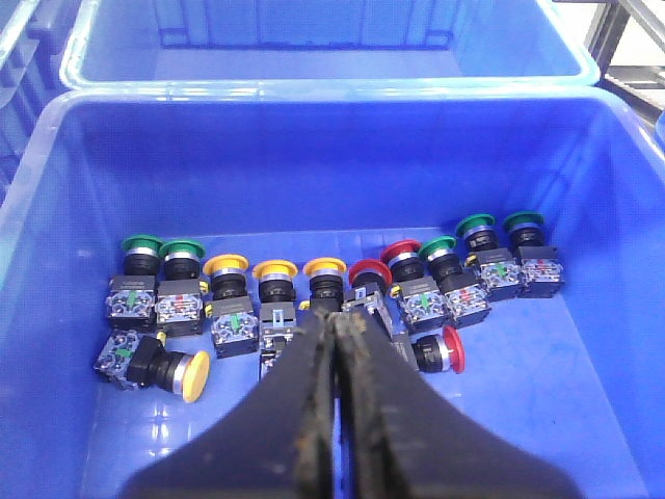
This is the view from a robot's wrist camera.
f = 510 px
Depth of the button-filled crate seen at 333,136 from the viewer, in m? Approximately 0.400 m.
Depth of the surface at 317,96 from the viewer, in m? Approximately 0.376 m.
Depth of the surface at 171,64 from the viewer, in m? Approximately 0.650 m.
Depth of the surface at 635,351 from the viewer, in m? Approximately 0.379 m.
